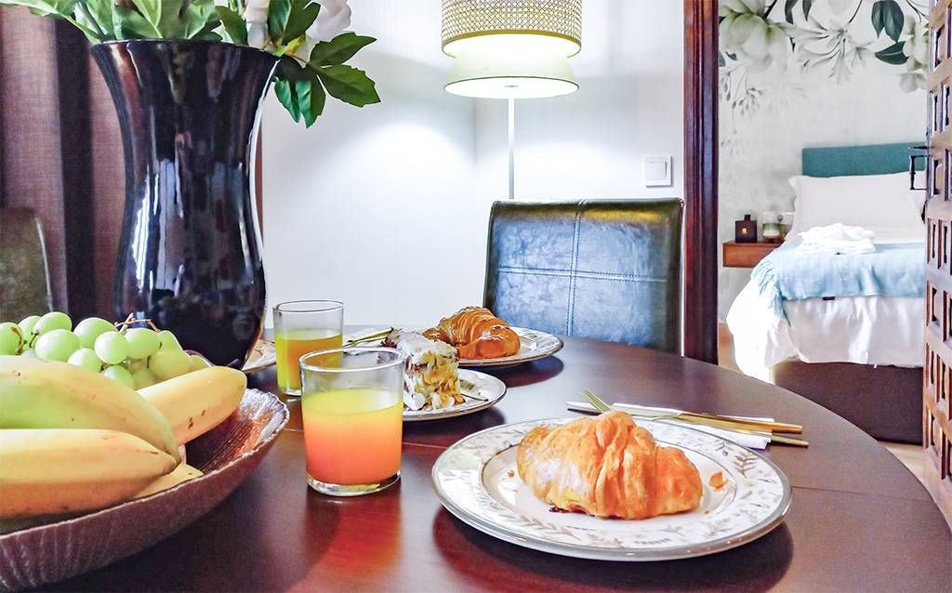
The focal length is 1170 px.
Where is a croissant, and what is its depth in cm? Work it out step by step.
Position in the image: (607, 468)
Endpoints: (518, 453), (703, 487)
Apparent size = sqrt((703 - 518)^2 + (487 - 453)^2) = 188 px
Real size ≈ 13.9 cm
Distance = focal length * real size / apparent size = 1170 * 13.9 / 188 = 86.5 cm
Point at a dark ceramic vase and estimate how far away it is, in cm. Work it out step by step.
Position in the image: (190, 189)
Endpoints: (175, 40), (204, 354)
Apparent size = sqrt((204 - 175)^2 + (354 - 40)^2) = 315 px
Real size ≈ 31.0 cm
Distance = focal length * real size / apparent size = 1170 * 31.0 / 315 = 115.1 cm
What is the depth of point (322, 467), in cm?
93.8
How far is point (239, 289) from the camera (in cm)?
117.4
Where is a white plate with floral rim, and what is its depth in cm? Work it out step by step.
Position in the image: (595, 538)
Endpoints: (438, 492), (786, 507)
Apparent size = sqrt((786 - 438)^2 + (507 - 492)^2) = 348 px
Real size ≈ 25.7 cm
Distance = focal length * real size / apparent size = 1170 * 25.7 / 348 = 86.4 cm
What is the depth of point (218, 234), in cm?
115.9
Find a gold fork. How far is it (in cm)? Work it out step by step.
Position in the image: (699, 420)
Endpoints: (583, 395), (807, 442)
Apparent size = sqrt((807 - 583)^2 + (442 - 395)^2) = 229 px
Real size ≈ 22.5 cm
Distance = focal length * real size / apparent size = 1170 * 22.5 / 229 = 115.0 cm
